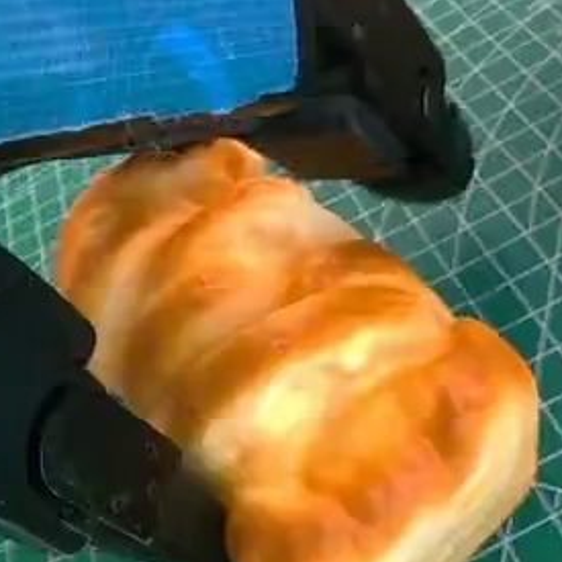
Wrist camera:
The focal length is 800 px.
<question>Would you say the bread roll near column 358, row 422 is wider than 13 cm? Reply YES or NO.</question>
<answer>NO.</answer>
<question>The bread roll near column 358, row 422 is how far from the camera?</question>
<answer>13 cm.</answer>
